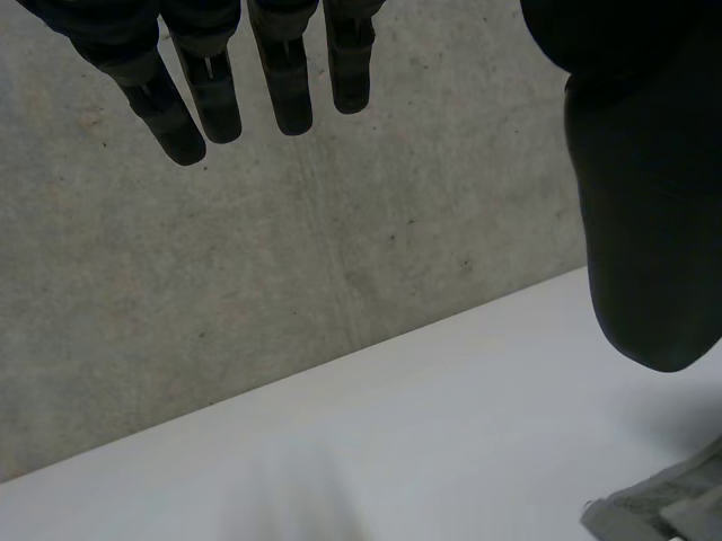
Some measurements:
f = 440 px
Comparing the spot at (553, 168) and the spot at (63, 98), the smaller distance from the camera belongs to the spot at (63, 98).
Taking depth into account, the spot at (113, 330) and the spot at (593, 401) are 572 millimeters apart.
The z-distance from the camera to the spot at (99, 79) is 549 millimeters.
